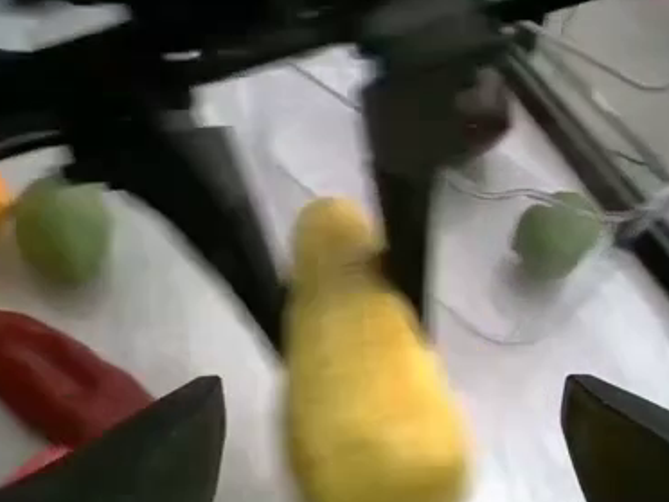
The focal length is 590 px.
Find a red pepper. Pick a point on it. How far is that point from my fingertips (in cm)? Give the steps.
Where the fingertips would meet: pixel (395, 403), depth ≈ 10.9 cm
Red pepper: pixel (67, 391), depth ≈ 23.3 cm
Ahead = object depth − fingertip depth = 23.3 − 10.9 = 12.4 cm
Right of the fingertips ≈ -11.9 cm
Down from the fingertips ≈ 1.6 cm
Straight-line distance = √(ahead² + right² + down²) = √(12.4² + (-11.9)² + 1.6²) = 17.3 cm
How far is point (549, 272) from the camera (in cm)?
33.9
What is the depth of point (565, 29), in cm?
267.6
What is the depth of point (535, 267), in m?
0.342
